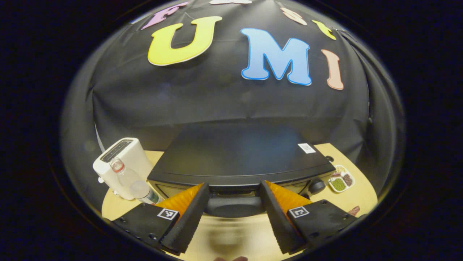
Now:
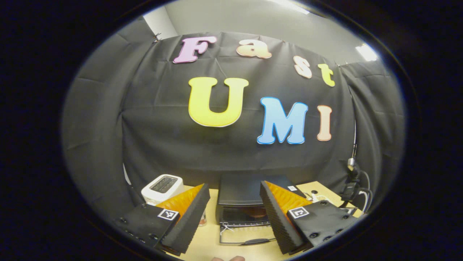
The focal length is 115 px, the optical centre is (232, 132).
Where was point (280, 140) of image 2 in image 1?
[278, 76]
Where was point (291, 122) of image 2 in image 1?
[289, 56]
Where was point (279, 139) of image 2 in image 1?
[275, 75]
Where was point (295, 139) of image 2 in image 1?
[298, 78]
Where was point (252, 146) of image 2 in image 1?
[236, 85]
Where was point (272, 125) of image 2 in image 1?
[261, 56]
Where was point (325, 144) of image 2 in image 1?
[337, 94]
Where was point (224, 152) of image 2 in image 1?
[194, 97]
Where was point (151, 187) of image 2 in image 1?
[103, 158]
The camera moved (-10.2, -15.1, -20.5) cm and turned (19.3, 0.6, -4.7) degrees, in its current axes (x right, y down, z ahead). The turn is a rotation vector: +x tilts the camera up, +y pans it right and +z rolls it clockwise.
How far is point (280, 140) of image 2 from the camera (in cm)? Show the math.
In image 1: (278, 76)
Lens distortion: too large to triangulate
Depth by eye ~ 67.6 cm
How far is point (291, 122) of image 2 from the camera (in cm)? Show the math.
In image 1: (289, 56)
Lens distortion: too large to triangulate
Depth by eye ~ 66.8 cm
